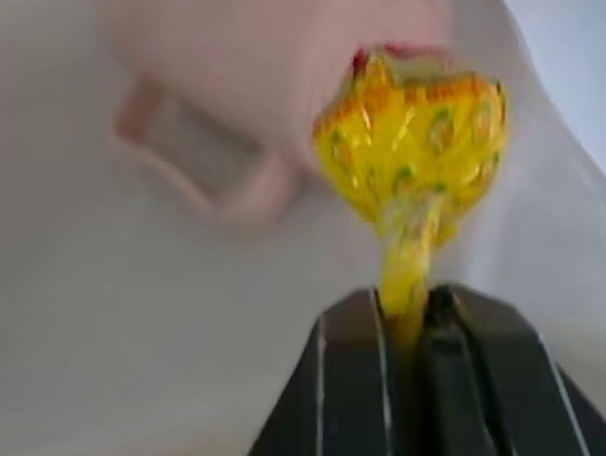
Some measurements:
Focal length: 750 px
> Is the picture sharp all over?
No, the image is soft overall, and the pink object in the background is especially blurry.
> In terms of depth, which comes first from the camera: the spot at (261, 208) or the yellow-wrapped lollipop seen at (413, 137)?
the yellow-wrapped lollipop seen at (413, 137)
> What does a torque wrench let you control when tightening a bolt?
The amount of twisting force
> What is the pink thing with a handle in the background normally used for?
Holding drinks
> Does the spot at (447, 348) lie beyond 0.05 meters of the camera? (yes/no)
yes
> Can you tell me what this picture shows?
A dark gripper holds a lollipop in a shiny yellow wrapper, with a blurry pink mug-like object on a pale surface behind it.
> What is the distance between the camera and the spot at (565, 392)? Use m.
0.066 meters
